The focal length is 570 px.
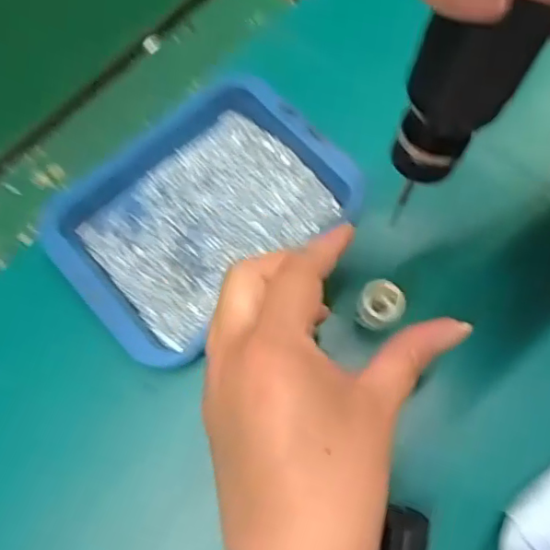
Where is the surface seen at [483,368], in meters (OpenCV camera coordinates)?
(0.115, 0.051, 0.317)

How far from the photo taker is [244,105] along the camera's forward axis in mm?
349

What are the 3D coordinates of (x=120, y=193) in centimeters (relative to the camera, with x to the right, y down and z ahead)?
(-9.1, -4.8, 33.8)

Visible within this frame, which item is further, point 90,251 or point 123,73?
point 123,73

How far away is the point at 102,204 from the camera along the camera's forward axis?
0.335m

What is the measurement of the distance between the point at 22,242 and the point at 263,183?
0.144 m

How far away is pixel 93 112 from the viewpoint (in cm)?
37.0

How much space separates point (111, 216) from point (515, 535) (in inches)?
10.33

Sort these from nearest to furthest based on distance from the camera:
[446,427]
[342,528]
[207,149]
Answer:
[342,528] < [446,427] < [207,149]

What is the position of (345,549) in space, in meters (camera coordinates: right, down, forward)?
(0.024, 0.093, 0.194)

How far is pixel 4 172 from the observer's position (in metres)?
0.353

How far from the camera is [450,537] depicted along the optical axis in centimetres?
28.5

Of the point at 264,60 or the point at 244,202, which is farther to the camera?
the point at 264,60

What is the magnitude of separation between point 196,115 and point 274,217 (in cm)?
8.1

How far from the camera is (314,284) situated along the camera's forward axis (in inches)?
8.96

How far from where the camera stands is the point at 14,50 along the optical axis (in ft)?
1.507

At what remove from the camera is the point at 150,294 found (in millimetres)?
318

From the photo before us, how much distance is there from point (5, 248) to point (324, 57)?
0.230m

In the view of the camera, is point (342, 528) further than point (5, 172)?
No

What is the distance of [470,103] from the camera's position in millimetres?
180

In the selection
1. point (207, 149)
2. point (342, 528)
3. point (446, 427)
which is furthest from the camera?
point (207, 149)

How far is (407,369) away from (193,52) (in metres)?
0.260

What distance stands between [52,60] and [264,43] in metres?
0.201
